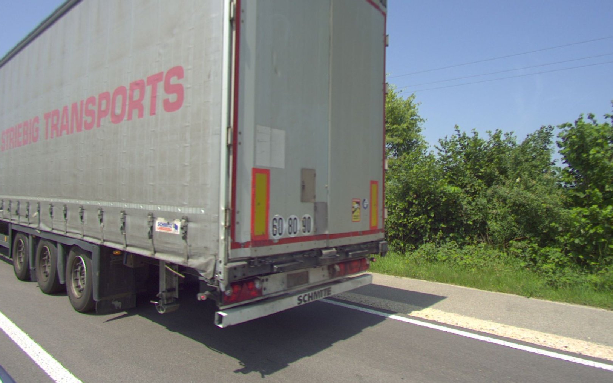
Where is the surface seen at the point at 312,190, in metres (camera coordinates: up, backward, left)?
(0.00, -2.23, -0.03)

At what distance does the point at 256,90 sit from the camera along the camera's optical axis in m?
2.47

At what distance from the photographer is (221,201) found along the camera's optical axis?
260cm

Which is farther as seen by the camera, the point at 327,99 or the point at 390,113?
the point at 327,99

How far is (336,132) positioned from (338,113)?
0.11 metres

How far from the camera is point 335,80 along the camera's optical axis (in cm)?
214

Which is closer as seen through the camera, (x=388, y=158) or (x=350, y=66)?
(x=388, y=158)

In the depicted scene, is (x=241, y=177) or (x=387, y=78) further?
(x=241, y=177)

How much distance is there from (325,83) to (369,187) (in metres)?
0.67

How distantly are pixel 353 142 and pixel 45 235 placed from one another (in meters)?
7.03

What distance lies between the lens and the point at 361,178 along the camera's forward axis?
204cm

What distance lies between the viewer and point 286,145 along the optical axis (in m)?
2.39

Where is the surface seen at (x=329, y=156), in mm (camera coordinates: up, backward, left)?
(198, -2184, -133)

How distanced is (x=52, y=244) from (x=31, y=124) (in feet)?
15.2

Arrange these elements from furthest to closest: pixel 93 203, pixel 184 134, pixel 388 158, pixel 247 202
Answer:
pixel 93 203 > pixel 184 134 > pixel 247 202 > pixel 388 158

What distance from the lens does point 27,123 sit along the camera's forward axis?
591 cm

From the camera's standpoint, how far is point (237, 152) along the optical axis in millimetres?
2553

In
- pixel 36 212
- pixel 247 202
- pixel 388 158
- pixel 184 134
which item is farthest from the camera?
pixel 36 212

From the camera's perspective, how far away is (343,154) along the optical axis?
2.11 m

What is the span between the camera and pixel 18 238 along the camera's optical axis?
24.2ft

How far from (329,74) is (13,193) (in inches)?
256

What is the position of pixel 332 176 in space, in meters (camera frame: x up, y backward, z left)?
(0.09, -2.16, -0.15)

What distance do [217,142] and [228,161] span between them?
6.7 inches
